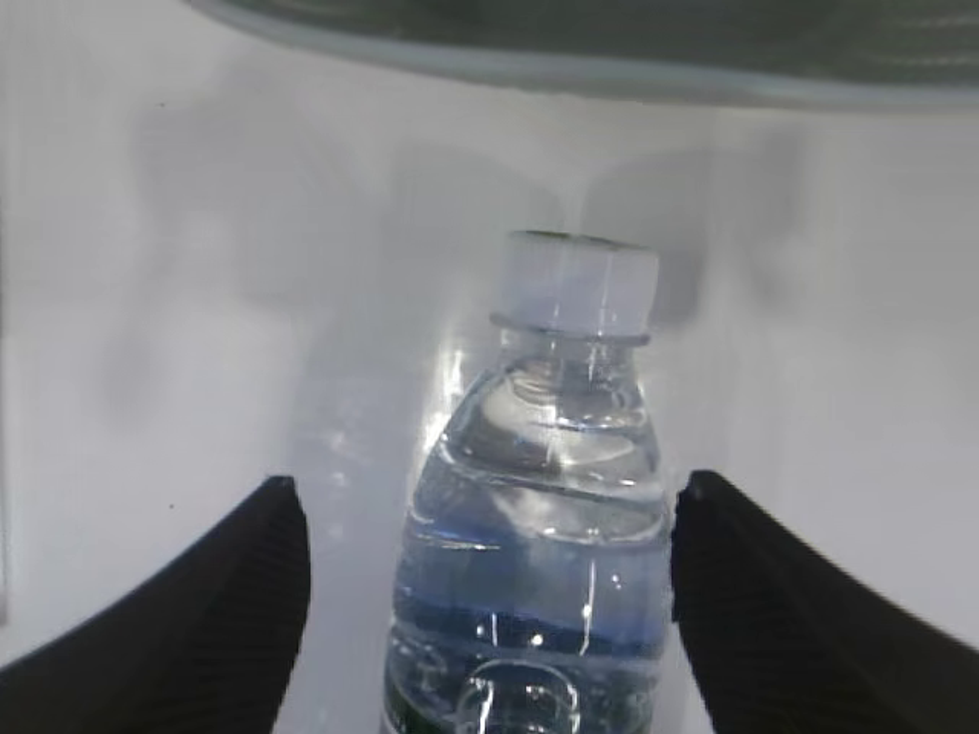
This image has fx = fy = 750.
Aiming the tool tip at the bottle cap at (580, 283) without moving forward requires 19 mm to the right and 24 mm up.
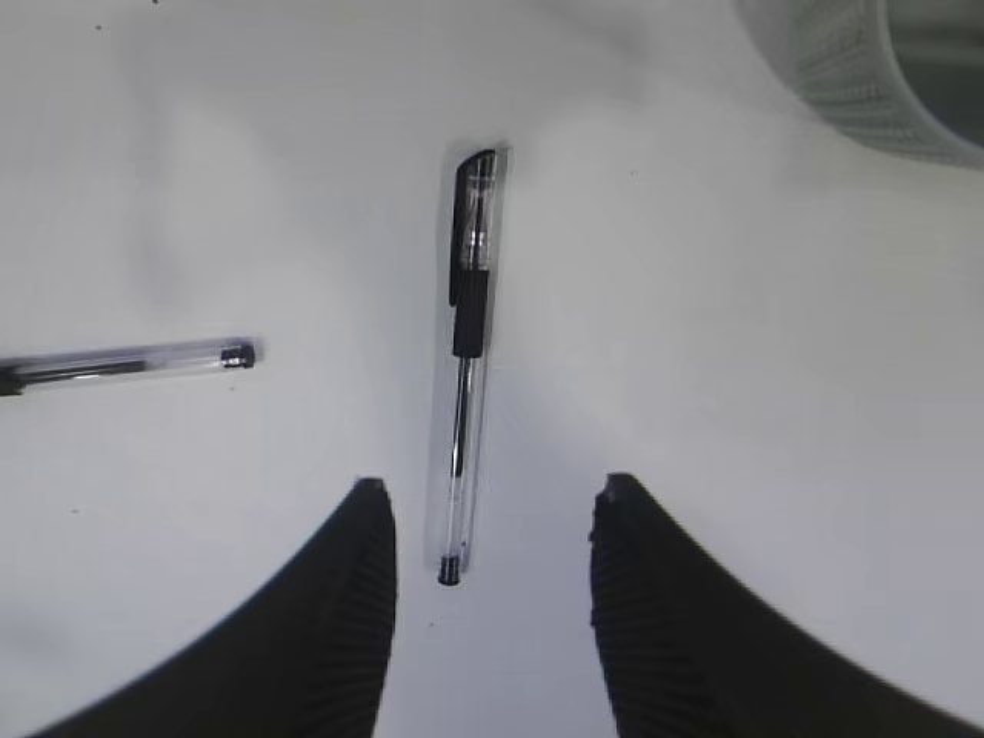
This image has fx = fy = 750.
Aiming the tool tip at the basket at (861, 79) without moving forward requires 82 mm to the right and 57 mm up.
